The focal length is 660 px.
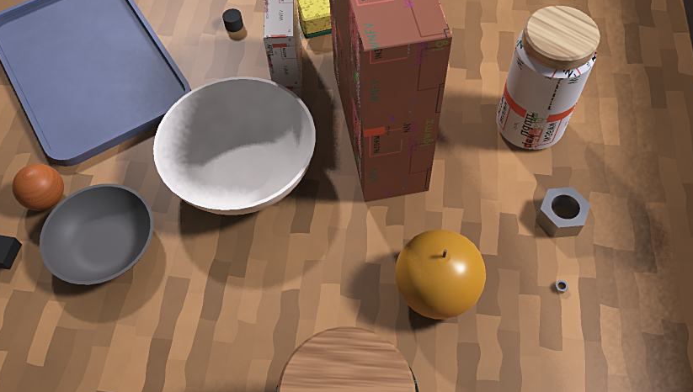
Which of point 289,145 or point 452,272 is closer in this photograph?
point 452,272

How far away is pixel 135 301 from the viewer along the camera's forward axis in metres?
0.566

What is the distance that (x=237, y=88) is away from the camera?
62.9cm

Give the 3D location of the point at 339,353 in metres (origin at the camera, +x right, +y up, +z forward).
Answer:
(-0.004, -0.095, 0.399)

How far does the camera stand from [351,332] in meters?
0.406

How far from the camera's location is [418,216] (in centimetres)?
59.9

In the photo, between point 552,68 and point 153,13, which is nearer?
point 552,68

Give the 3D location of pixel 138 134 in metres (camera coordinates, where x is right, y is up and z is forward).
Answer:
(-0.205, 0.061, 0.654)

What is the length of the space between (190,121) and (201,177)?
0.055 meters

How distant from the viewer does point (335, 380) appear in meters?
0.391

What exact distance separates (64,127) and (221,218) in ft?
0.641

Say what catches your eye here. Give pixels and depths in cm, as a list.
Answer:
- bowl [96,234]: 59.5 cm
- tray [86,71]: 69.3 cm
- box [284,42]: 59.6 cm
- ball [38,187]: 58.2 cm

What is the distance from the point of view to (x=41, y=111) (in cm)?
66.9

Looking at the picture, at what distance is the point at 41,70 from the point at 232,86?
226 millimetres

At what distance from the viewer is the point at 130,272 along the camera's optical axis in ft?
1.900

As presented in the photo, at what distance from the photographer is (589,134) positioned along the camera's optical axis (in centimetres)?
63.9

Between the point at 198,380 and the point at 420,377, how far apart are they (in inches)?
7.00

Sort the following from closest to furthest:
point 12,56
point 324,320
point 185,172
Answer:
1. point 324,320
2. point 185,172
3. point 12,56
